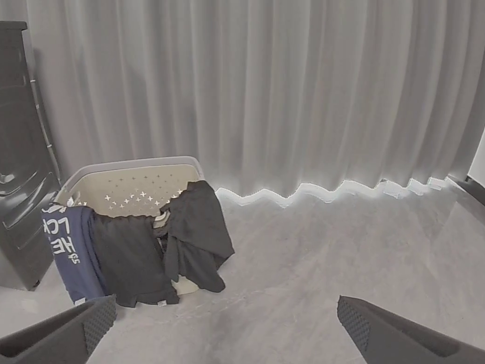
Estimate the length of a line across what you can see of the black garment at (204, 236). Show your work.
Real span ≈ 14.1 cm
Opposite edges: (166, 245), (227, 231)
Span in the image = √((227 - 166)² + (245 - 231)²) = 63 px
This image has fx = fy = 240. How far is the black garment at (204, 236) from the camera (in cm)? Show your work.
Depth = focal length · real span / span in the image = 240 · 14.1 / 63 = 53.7 cm
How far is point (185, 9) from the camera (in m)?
0.755
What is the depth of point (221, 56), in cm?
86.1
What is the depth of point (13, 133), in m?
0.615
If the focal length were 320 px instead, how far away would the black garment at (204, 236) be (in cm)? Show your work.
Depth = focal length · real span / span in the image = 320 · 14.1 / 63 = 71.6 cm
